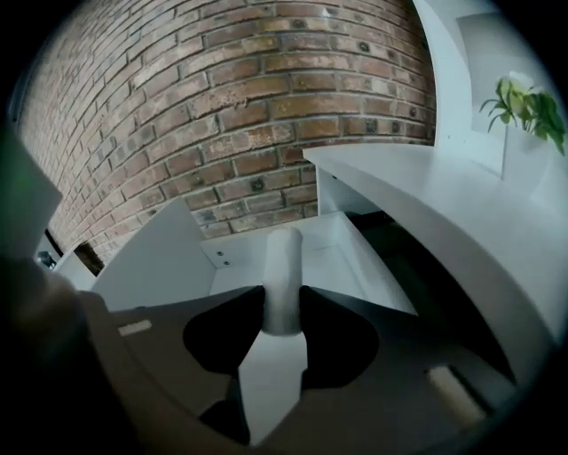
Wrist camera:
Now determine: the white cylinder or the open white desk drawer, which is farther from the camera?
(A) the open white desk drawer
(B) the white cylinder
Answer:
A
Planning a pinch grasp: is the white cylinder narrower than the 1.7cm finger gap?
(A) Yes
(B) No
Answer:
B
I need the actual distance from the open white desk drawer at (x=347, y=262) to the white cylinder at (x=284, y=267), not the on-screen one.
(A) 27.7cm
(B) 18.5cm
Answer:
B
